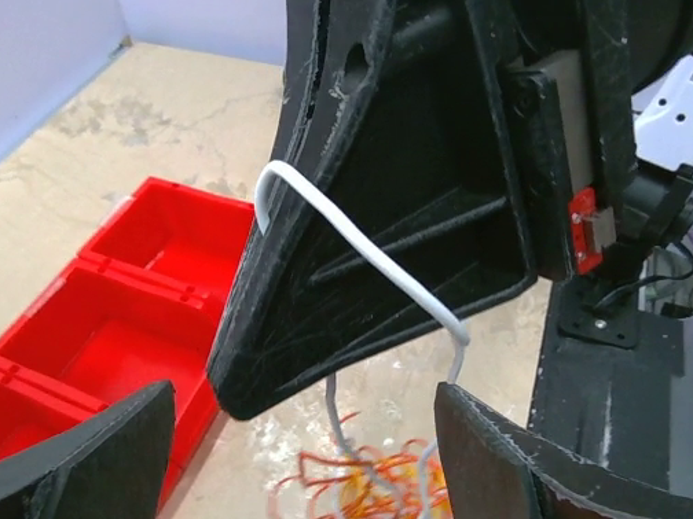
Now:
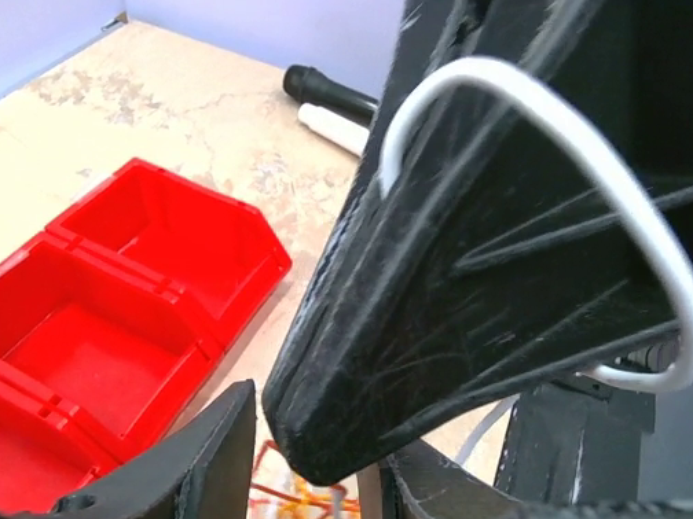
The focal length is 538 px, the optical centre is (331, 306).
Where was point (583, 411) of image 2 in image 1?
[609, 362]
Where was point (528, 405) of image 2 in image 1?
[553, 363]
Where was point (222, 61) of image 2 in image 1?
[223, 68]
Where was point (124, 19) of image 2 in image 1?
[128, 43]
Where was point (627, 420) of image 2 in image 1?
[655, 366]
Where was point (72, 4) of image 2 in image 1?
[77, 38]
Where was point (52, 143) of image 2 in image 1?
[77, 173]
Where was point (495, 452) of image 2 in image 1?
[524, 411]
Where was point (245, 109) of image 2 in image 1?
[250, 111]
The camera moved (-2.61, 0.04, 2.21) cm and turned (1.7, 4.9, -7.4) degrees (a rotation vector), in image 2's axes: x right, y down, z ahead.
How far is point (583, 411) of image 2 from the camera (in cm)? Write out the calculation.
In image 1: (609, 362)
Lens distortion: small
Without the rotation = (609, 362) rotated by (-1.7, -4.9, 7.4) degrees = (544, 407)
Disparity in x = 544 − 583 = -39 px
Pixels from centre = 544 − 331 = 213 px
Depth = (focal length × move right − pixels from centre × move ahead) / disparity = (538 × (-2.61) − 213 × 2.21) / (-39) = (-1404.18 − 470.73) / (-39) = -1874.91 / (-39) = 48.1 cm
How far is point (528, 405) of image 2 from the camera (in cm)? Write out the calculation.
In image 1: (553, 363)
Lens distortion: small
Without the rotation = (553, 363) rotated by (-1.7, -4.9, 7.4) degrees = (492, 402)
Disparity in x = 492 − 528 = -36 px
Pixels from centre = 492 − 331 = 161 px
Depth = (focal length × move right − pixels from centre × move ahead) / disparity = (538 × (-2.61) − 161 × 2.21) / (-36) = (-1404.18 − 355.81) / (-36) = -1759.99 / (-36) = 48.9 cm
